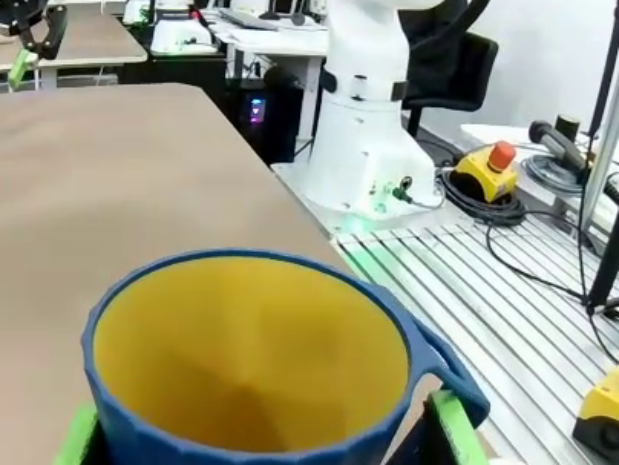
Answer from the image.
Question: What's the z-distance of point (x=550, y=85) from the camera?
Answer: 2.55 m.

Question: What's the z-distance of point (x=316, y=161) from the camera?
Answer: 0.77 m.

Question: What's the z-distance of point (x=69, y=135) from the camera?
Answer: 0.56 m.

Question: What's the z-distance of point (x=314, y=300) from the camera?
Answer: 0.14 m.

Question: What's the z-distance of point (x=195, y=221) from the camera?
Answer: 0.42 m.

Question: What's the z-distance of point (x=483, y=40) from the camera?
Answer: 2.40 m.

